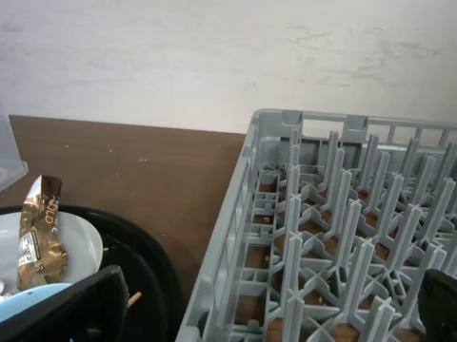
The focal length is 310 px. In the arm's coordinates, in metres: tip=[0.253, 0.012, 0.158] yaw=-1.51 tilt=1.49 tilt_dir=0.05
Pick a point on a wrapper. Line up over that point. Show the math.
Wrapper: pixel (39, 241)
Going straight down, the gripper lands: below the image
Offset right in the image ≈ -0.217 m
Offset up in the image ≈ 0.155 m
Image right, in the arm's axes = (cos(yaw), sin(yaw)) = (cos(-1.51), sin(-1.51)) = (0.061, -0.998)
Image up, in the arm's axes = (-sin(yaw), cos(yaw)) = (0.998, 0.061)
Move = offset right × image right + offset up × image up = -0.217 × (0.061, -0.998) + 0.155 × (0.998, 0.061) = (0.141, 0.226) m
Goal = tip + move = (0.253, 0.012) + (0.141, 0.226) = (0.394, 0.238) m
Length of the move = √(0.141² + 0.226²) = 0.266 m
Lined up before the move (within 0.02 m)? 0.266 ≥ 0.02, so no
